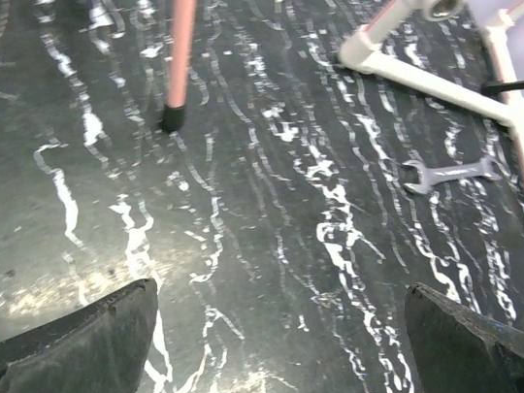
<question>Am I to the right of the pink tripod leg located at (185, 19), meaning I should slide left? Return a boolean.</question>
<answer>true</answer>
